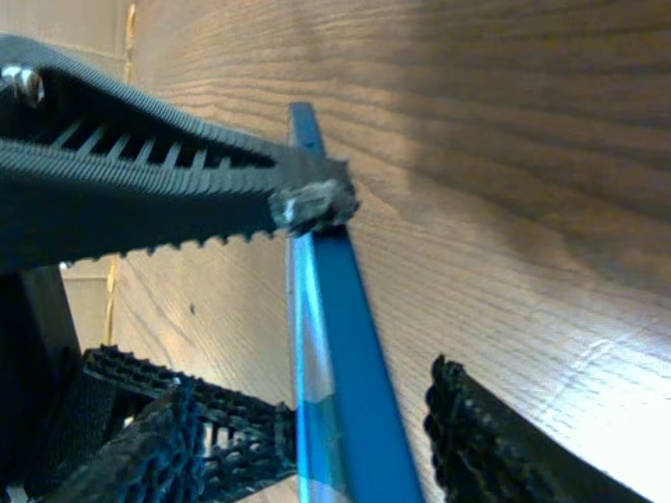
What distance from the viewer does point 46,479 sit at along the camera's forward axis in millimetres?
113

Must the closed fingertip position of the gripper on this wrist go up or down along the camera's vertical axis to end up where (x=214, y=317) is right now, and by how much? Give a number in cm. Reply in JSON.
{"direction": "down", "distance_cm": 2.6}

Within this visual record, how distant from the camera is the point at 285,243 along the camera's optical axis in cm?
30.6

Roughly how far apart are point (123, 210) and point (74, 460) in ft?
0.312

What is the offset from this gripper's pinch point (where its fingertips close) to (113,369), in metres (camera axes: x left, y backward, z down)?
(0.063, -0.045, 0.004)

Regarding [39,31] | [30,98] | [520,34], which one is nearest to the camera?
[30,98]

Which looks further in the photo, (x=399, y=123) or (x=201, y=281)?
(x=201, y=281)

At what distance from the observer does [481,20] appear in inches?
7.26

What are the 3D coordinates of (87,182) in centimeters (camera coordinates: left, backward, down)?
(3.3, -5.7, -0.9)

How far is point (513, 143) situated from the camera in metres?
0.173

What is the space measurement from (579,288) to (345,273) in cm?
11.4

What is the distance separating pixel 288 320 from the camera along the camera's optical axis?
0.988ft

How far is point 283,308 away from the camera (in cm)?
30.6

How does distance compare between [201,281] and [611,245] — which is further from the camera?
[201,281]

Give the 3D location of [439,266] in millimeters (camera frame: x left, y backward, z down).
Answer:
(-45, -201, 6)

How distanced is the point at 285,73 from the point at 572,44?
0.197 meters

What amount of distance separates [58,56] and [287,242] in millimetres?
224

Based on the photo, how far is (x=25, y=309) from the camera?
11.1cm

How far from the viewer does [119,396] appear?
136mm

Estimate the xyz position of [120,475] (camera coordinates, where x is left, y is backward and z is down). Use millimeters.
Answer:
(30, -62, 32)

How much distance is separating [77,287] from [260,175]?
83.3cm

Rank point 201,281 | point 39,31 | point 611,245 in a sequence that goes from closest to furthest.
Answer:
point 611,245 → point 201,281 → point 39,31

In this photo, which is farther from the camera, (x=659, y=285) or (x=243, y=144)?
(x=659, y=285)

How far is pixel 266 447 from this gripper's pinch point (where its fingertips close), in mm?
38

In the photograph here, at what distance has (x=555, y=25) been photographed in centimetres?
16.1

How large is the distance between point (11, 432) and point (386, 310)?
16.0 centimetres

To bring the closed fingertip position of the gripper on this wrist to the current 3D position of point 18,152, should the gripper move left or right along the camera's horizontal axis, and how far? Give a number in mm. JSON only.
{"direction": "left", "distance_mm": 34}
